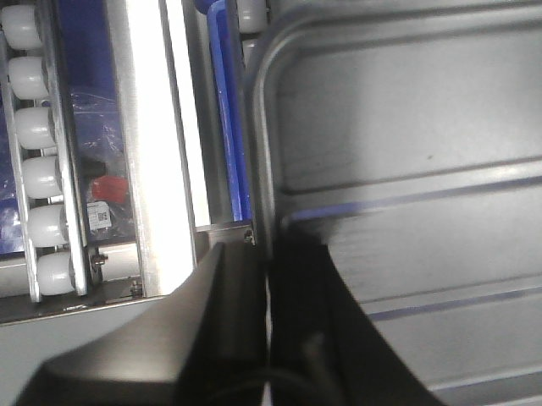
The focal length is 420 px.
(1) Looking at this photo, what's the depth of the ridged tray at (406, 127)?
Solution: The camera sees the ridged tray at (406, 127) at a depth of 116 millimetres.
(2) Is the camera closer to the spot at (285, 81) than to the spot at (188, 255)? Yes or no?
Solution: yes
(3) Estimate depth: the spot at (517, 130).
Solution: The spot at (517, 130) sits 120 millimetres from the camera.
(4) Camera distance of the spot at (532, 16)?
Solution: In this image, the depth of the spot at (532, 16) is roughly 109 millimetres.
